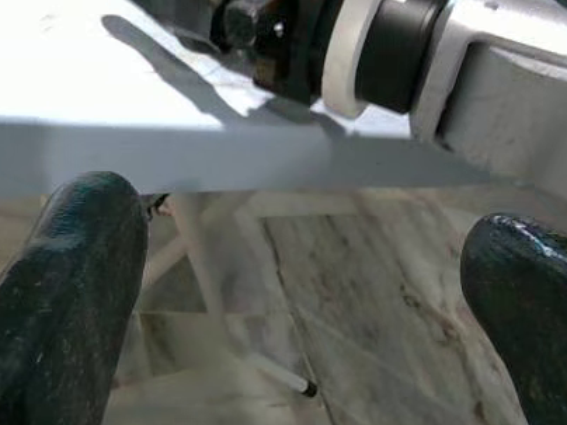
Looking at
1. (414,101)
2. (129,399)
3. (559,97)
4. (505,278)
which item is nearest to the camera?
(505,278)

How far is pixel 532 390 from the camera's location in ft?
0.27

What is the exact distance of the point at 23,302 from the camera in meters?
0.06

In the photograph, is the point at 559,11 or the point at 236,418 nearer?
the point at 559,11

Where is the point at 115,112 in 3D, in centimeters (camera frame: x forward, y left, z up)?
(22.0, 6.6, 3.9)

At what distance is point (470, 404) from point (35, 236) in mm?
1173

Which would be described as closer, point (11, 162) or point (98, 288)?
point (98, 288)

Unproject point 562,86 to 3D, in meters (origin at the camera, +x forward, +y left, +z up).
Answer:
(0.181, -0.089, 0.040)

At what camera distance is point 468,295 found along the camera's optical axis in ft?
0.34

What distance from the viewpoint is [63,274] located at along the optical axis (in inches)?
2.68

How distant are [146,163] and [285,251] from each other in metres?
0.95

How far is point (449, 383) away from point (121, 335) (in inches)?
44.86

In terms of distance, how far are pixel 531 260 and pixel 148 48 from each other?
213mm

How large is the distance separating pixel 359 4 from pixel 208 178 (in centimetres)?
9.8

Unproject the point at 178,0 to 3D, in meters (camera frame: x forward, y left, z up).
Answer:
(0.235, 0.044, 0.089)

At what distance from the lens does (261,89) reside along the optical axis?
0.25 metres

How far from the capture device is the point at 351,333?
3.635ft

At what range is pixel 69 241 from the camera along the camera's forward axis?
0.243ft

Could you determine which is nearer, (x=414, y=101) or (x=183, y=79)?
(x=414, y=101)

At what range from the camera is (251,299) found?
1.07 m

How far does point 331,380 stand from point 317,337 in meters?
0.08

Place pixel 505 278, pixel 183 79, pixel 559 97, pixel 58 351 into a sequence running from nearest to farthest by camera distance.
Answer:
pixel 58 351 < pixel 505 278 < pixel 559 97 < pixel 183 79

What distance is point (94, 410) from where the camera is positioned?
0.252 feet
